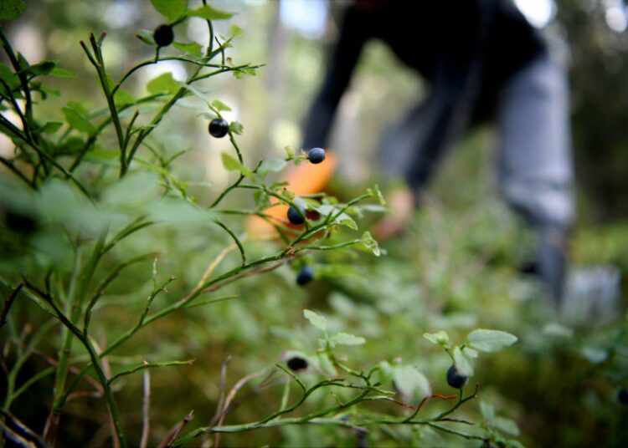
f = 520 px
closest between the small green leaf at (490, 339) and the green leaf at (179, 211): The green leaf.
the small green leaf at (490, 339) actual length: 0.8 inches.
